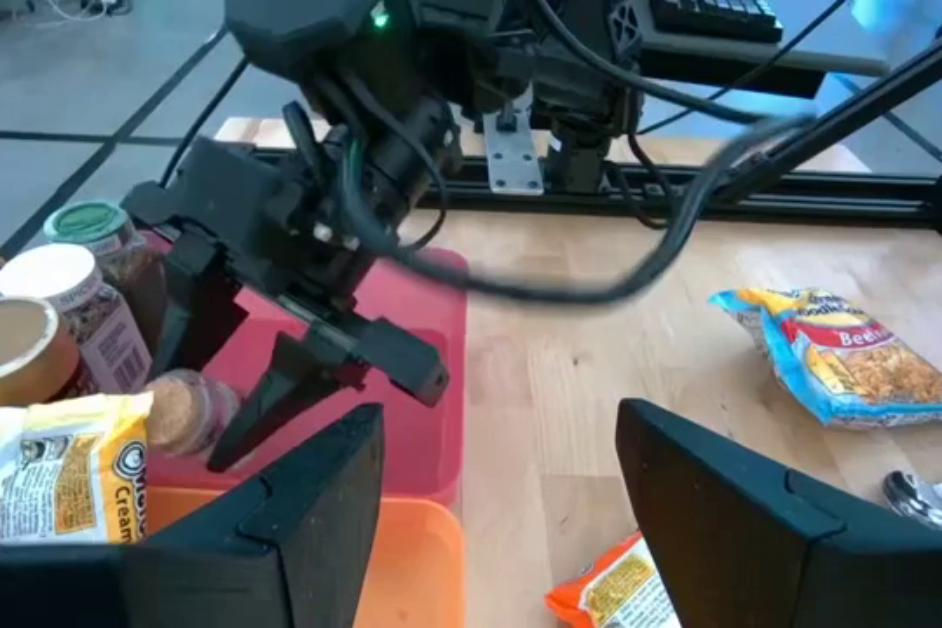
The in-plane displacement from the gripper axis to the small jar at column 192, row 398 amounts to 12.1 cm to the left and 6.2 cm down.
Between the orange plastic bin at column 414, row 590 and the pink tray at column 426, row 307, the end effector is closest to the orange plastic bin.
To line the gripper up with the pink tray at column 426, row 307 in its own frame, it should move 2.4 cm to the left and 7.9 cm down.
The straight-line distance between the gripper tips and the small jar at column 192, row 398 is 18.3 cm.
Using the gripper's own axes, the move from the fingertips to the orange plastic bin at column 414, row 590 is 2.6 cm to the left, 17.0 cm down and 12.4 cm forward.
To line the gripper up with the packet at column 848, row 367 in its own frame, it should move 24.2 cm to the right and 9.2 cm down.
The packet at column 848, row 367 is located 34.1 cm from the end effector's fingertips.
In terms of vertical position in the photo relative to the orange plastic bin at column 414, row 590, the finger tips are further up.
